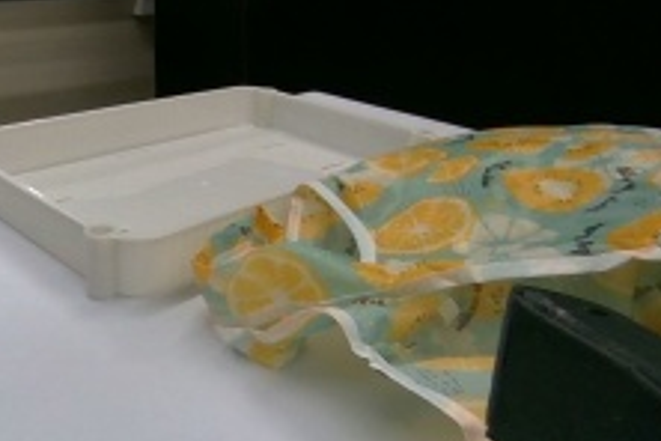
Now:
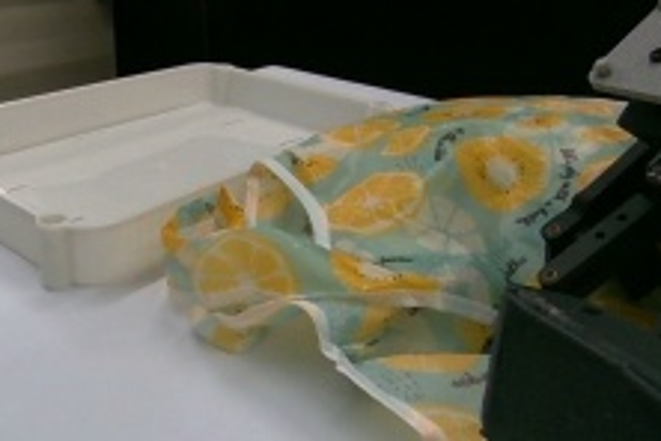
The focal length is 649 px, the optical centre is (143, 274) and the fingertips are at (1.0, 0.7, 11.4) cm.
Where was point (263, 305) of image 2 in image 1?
[295, 315]
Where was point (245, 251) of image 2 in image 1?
[269, 269]
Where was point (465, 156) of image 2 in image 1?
[514, 181]
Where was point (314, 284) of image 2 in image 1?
[340, 288]
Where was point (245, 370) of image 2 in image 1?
[284, 385]
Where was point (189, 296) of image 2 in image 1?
[226, 316]
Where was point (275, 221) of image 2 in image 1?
[317, 241]
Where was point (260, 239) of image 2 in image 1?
[286, 254]
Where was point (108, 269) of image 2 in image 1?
[153, 281]
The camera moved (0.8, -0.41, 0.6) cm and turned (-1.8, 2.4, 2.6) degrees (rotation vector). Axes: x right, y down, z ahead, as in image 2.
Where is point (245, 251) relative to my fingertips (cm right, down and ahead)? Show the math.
In image 1: (269, 269)
Lens distortion: small
Corrected for the turn = (269, 269) rotated by (1.8, -2.4, -2.6) degrees = (240, 244)
Disparity in y = 244 - 251 = -7 px, too small to triangulate
Depth by eye ≈ 28.5 cm
Right of the camera = (x - centre x) * depth / focal length = (245 - 143) * 28.5 / 649 = 4.5 cm
Down from the camera = (y - centre y) * depth / focal length = (251 - 274) * 28.5 / 649 = -1.0 cm
Offset = (right, down, depth) - fingertips = (4.5, -1.0, 28.5) - (1.0, 0.7, 11.4) = (3.5, -1.7, 17.1) cm
Is that point where the fingertips would close? no
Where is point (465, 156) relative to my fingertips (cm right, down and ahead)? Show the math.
In image 1: (514, 181)
Lens distortion: small
Corrected for the turn = (514, 181) rotated by (1.8, -2.4, -2.6) degrees = (476, 147)
Disparity in x = 476 - 465 = 11 px
Pixels from centre = 476 - 143 = 333 px
Depth = (focal length * move right - pixels from centre * move ahead) / disparity = (649 * 0.8 - 333 * 0.6) / 11 = (519.2 - 199.8) / 11 = 319.4 / 11 = 29.0 cm
Right of the camera = (x - centre x) * depth / focal length = (465 - 143) * 29.0 / 649 = 14.4 cm
Down from the camera = (y - centre y) * depth / focal length = (156 - 274) * 29.0 / 649 = -5.3 cm
Offset = (right, down, depth) - fingertips = (14.4, -5.3, 29.0) - (1.0, 0.7, 11.4) = (13.4, -6.0, 17.6) cm
Is that point where the fingertips would close? no
